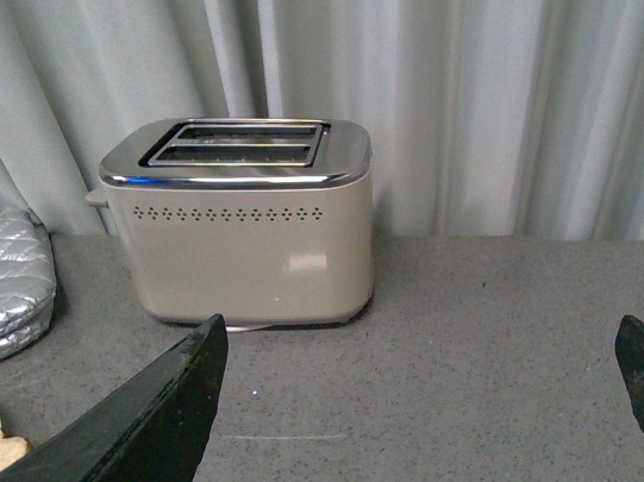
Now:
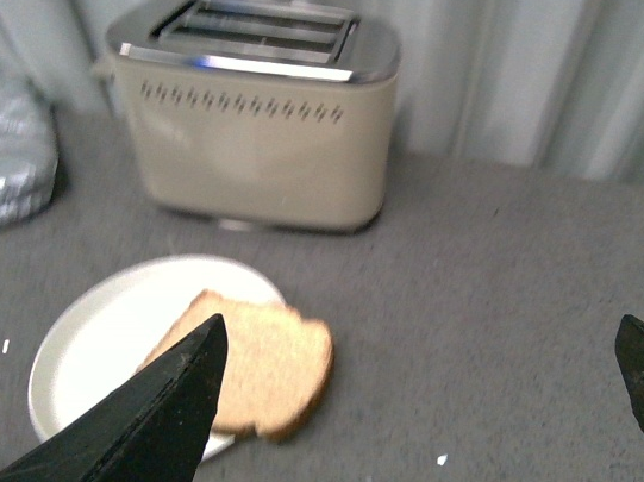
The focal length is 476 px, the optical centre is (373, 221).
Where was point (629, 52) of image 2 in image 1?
[582, 121]
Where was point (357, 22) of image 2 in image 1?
[328, 127]
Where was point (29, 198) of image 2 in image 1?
[28, 328]
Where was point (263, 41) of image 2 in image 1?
[244, 156]
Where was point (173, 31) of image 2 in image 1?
[161, 157]
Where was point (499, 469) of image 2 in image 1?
out of view
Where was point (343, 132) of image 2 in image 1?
[325, 229]
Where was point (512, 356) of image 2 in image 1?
[518, 429]
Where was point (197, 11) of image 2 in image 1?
[181, 137]
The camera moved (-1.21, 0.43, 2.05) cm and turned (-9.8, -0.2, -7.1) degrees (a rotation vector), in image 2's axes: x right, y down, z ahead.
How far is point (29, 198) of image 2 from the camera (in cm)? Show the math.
In image 1: (28, 328)
Lens distortion: small
Without the rotation = (28, 328) rotated by (9.8, 0.2, 7.1) degrees = (31, 203)
Shift in y = 203 - 198 = 5 px, too small to triangulate
Depth by eye ≈ 46.6 cm
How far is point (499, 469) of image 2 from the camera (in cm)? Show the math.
In image 1: out of view, so can't triangulate
Depth by eye ≈ 33.0 cm
